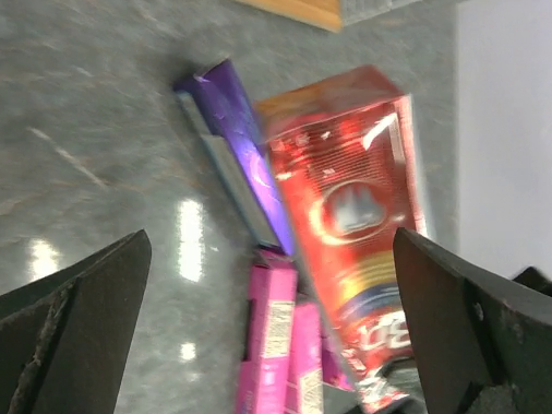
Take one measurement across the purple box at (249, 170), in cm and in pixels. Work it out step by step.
Real size ≈ 18.5 cm
Edge pixels: (200, 73), (291, 254)
Size in the image = sqrt((291 - 200)^2 + (254 - 73)^2) = 203 px
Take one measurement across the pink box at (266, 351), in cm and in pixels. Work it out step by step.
Real size ≈ 4.3 cm
Edge pixels: (246, 349), (288, 354)
Size in the image = sqrt((288 - 246)^2 + (354 - 349)^2) = 42 px
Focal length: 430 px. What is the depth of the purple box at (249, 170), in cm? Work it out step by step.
Depth = focal length * real size / size in the image = 430 * 18.5 / 203 = 39.2 cm
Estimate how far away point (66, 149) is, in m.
0.308
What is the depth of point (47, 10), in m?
0.299
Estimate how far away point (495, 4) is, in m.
0.821
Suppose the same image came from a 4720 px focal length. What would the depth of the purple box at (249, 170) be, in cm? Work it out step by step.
Depth = focal length * real size / size in the image = 4720 * 18.5 / 203 = 430.1 cm
